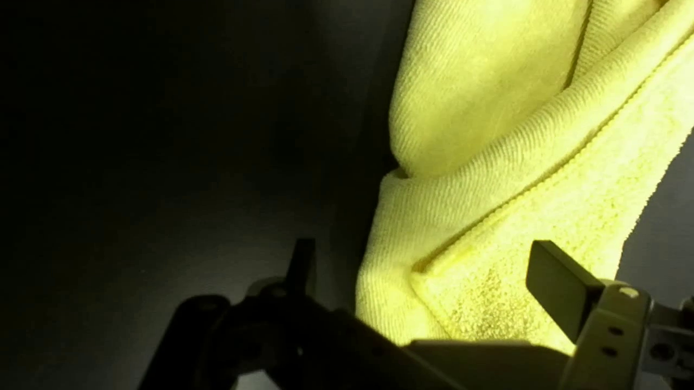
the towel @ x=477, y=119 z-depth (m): 0.186
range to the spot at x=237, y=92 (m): 0.185
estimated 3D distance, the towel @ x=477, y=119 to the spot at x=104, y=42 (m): 0.171
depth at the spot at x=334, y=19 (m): 0.183
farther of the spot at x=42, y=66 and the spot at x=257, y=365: spot at x=42, y=66
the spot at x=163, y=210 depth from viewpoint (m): 0.194
